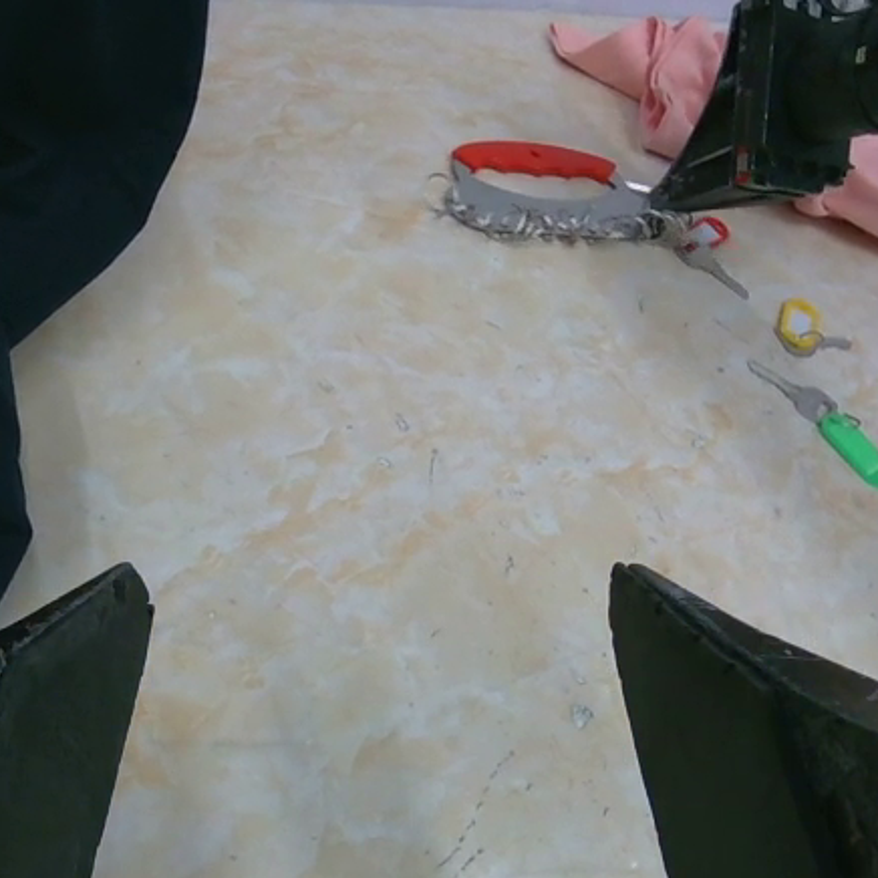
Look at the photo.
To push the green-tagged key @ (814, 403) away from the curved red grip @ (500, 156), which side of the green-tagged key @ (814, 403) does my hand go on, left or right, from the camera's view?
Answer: left
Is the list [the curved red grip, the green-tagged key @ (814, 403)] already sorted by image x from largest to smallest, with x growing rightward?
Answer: no
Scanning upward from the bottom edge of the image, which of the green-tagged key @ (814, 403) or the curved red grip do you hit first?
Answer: the green-tagged key
